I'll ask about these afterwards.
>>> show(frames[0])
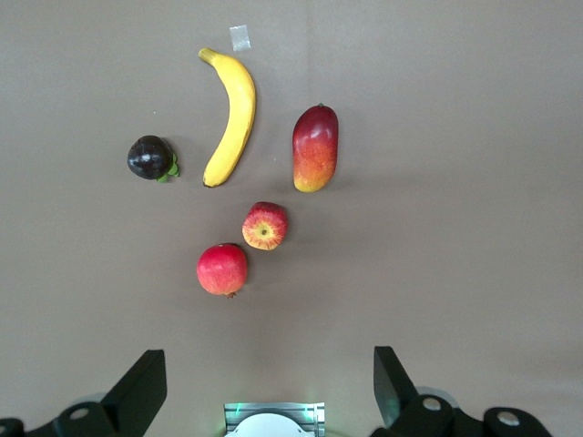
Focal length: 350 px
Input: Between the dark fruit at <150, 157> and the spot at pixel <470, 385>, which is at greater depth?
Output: The spot at pixel <470, 385>
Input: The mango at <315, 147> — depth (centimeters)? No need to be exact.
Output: About 47 centimeters
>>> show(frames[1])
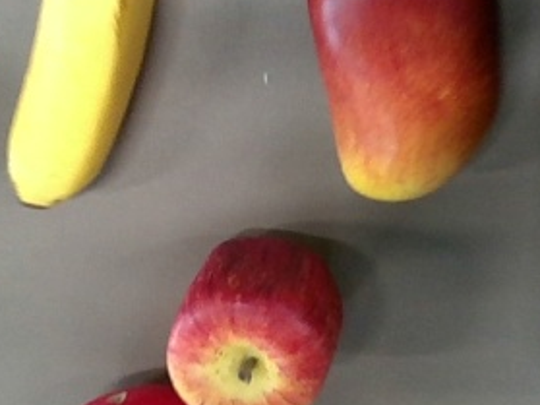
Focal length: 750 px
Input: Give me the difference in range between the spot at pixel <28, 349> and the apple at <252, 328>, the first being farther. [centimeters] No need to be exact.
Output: About 11 centimeters
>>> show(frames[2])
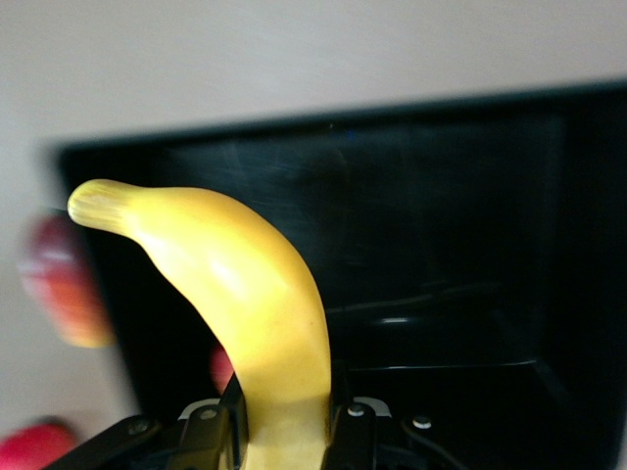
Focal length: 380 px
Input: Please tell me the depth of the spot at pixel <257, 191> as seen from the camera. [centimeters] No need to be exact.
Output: About 30 centimeters
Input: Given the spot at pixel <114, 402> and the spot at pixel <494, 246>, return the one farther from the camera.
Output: The spot at pixel <114, 402>
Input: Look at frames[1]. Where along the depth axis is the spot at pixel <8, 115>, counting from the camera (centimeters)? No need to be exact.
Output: About 33 centimeters
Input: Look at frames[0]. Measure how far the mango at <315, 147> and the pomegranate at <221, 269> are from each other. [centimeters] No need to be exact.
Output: About 23 centimeters
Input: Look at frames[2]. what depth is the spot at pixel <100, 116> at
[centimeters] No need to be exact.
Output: About 29 centimeters
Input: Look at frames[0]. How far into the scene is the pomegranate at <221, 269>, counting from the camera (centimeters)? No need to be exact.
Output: About 53 centimeters
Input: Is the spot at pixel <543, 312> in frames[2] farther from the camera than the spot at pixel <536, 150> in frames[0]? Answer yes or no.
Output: No
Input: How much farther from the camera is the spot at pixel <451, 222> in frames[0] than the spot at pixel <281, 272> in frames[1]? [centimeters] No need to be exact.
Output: 27 centimeters
